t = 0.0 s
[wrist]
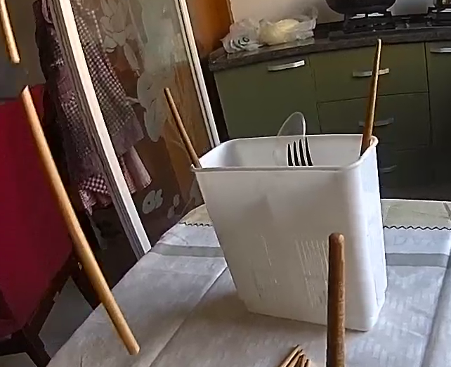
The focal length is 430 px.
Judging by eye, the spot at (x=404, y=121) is sixty-eight inches from the camera.
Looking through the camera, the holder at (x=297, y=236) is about thirteen inches away.
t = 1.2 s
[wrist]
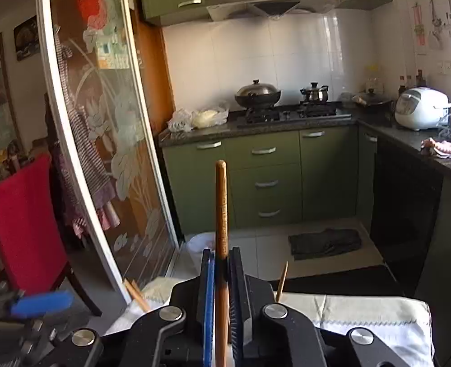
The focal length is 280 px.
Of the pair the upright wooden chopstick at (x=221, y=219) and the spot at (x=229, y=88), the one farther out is the spot at (x=229, y=88).
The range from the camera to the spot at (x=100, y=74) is forty-three inches.
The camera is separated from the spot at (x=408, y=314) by fifteen inches.
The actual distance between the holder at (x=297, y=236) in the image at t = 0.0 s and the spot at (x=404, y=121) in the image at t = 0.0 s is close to sixty-two inches.
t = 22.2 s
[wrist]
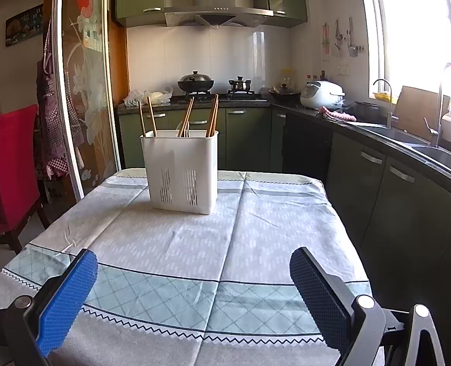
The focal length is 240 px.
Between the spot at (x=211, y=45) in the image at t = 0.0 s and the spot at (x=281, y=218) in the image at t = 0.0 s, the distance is seventy-two inches.
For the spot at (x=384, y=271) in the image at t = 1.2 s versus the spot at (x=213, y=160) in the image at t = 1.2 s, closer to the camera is the spot at (x=384, y=271) in the image at t = 1.2 s.
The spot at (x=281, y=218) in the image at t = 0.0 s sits thirteen inches from the camera.
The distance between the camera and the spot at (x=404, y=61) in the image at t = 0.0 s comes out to sixty-three inches.
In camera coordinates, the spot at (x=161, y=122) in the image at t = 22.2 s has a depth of seventy-two inches.
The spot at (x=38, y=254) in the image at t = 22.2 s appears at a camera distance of thirteen inches.
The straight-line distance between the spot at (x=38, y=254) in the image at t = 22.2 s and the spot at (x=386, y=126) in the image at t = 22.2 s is sixty-five inches.
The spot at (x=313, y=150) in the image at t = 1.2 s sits sixty-seven inches from the camera.
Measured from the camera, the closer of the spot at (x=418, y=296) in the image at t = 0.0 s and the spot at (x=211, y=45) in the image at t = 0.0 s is the spot at (x=418, y=296) in the image at t = 0.0 s.
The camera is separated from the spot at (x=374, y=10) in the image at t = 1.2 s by sixty-seven inches.
